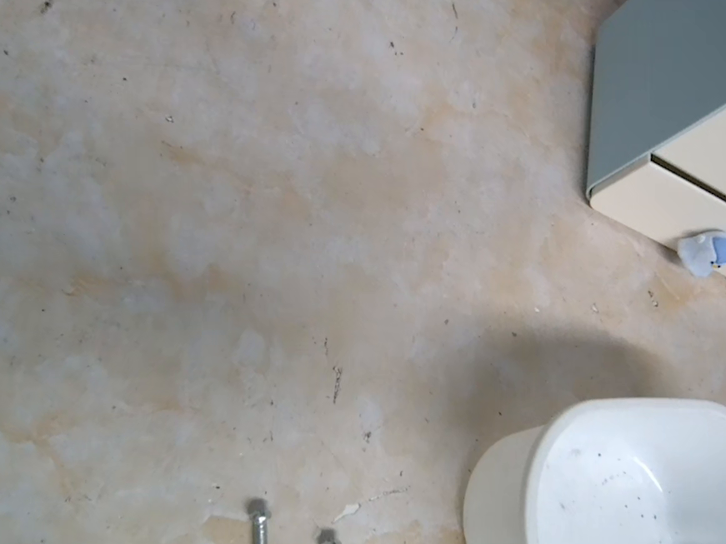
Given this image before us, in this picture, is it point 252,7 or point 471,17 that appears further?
point 471,17

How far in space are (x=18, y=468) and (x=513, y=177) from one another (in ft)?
0.962

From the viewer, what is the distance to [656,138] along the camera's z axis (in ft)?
1.061

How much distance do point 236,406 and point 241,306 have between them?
0.140 feet

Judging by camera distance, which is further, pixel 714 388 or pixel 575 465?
pixel 714 388

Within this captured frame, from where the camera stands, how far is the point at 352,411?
26.5 centimetres

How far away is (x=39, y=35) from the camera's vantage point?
0.859 feet

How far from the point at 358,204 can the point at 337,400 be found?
0.325 ft

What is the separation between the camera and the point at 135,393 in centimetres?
23.1

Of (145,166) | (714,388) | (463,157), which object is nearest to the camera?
(145,166)

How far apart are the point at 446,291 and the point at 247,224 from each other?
4.39 inches

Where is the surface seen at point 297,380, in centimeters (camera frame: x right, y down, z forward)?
(-3.1, 4.8, 25.9)

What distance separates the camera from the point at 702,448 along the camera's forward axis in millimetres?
291

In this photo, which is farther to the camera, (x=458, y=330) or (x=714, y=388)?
(x=714, y=388)

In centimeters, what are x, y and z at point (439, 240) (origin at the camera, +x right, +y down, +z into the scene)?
(4.3, -1.6, 31.5)

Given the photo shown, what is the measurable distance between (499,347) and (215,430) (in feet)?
0.518

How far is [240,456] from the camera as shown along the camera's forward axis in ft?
0.786

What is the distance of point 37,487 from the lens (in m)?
0.208

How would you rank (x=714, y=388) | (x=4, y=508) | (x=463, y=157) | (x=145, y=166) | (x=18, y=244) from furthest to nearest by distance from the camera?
(x=714, y=388)
(x=463, y=157)
(x=145, y=166)
(x=18, y=244)
(x=4, y=508)

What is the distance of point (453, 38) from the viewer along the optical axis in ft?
1.209

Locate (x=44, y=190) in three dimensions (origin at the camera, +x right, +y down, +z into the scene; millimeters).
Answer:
(-137, -32, 242)

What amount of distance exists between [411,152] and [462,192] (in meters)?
0.037

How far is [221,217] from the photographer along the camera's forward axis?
0.269 m
